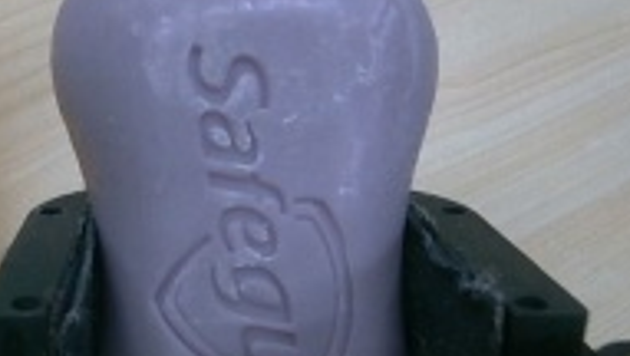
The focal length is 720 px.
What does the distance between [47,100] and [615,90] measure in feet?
0.601

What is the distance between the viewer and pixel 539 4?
0.258 m

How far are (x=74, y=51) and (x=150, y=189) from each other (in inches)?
0.75

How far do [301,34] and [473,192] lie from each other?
0.513 ft

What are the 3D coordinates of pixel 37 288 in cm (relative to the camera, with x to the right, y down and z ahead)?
(-2.9, 1.2, 7.1)

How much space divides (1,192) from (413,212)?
0.138 meters

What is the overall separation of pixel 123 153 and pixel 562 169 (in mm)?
186

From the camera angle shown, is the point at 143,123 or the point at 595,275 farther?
the point at 595,275

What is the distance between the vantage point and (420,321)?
0.089 metres

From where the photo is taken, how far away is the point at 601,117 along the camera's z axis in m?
0.250

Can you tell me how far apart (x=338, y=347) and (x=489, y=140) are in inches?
6.44

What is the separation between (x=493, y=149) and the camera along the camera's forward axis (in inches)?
9.26

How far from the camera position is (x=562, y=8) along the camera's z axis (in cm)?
26.0

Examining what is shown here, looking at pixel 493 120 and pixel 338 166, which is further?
pixel 493 120

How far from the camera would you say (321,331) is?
8.3 cm

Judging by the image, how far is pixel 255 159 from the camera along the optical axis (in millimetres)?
81

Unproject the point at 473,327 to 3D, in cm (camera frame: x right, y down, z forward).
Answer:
(1.6, 1.6, 7.8)

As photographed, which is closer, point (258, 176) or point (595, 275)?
point (258, 176)

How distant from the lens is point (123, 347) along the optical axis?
0.082m

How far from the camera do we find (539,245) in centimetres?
22.9

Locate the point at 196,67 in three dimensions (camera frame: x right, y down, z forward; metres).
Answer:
(-0.013, -0.012, 0.079)
